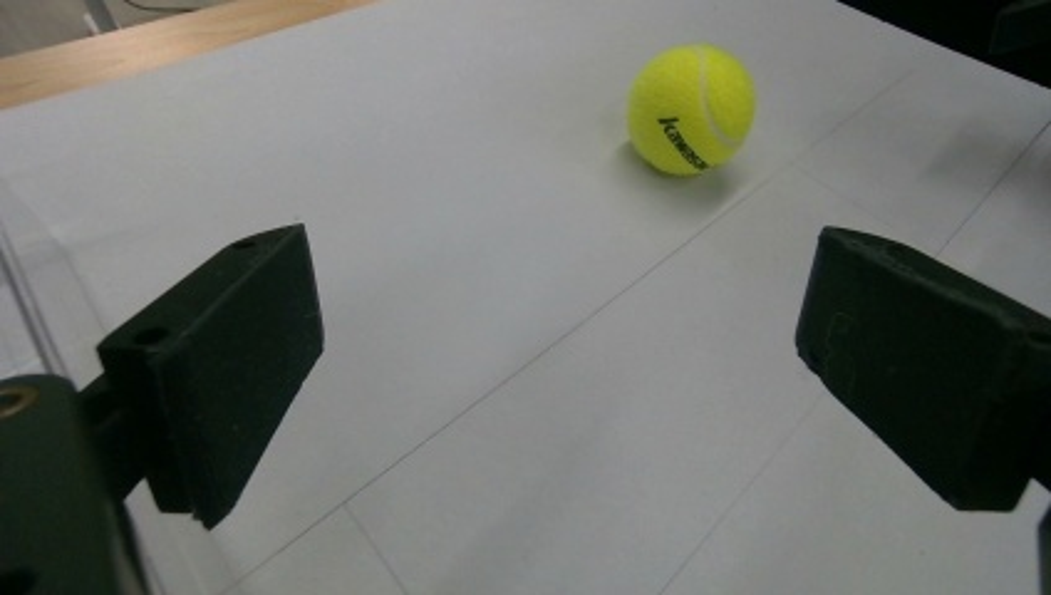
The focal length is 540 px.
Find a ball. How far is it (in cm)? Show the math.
Pixel: (690, 110)
Edge pixels: (691, 45), (691, 174)
Span in pixels = 174 − 45 = 129 px
True span ≈ 6.3 cm
Depth = focal length × true span / span in pixels = 540 × 6.3 / 129 = 26.4 cm
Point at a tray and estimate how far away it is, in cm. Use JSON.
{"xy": [30, 308], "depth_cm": 21.7}
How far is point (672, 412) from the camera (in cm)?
21.7
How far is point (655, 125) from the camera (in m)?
0.273
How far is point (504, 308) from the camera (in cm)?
24.0
